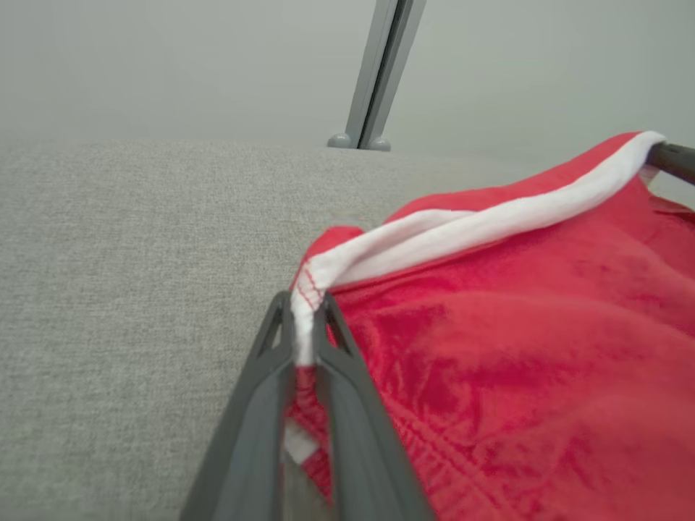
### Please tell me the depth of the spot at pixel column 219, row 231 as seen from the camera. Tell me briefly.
16.6cm.

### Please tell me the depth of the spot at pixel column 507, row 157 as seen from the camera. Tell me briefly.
71.4cm.

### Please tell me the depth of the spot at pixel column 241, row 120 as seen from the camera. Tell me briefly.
55.1cm.

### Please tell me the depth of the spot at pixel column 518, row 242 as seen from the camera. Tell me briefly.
18.0cm.

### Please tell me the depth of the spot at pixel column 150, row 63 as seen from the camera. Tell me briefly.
46.5cm.

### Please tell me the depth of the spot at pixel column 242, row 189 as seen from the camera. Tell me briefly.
20.2cm.

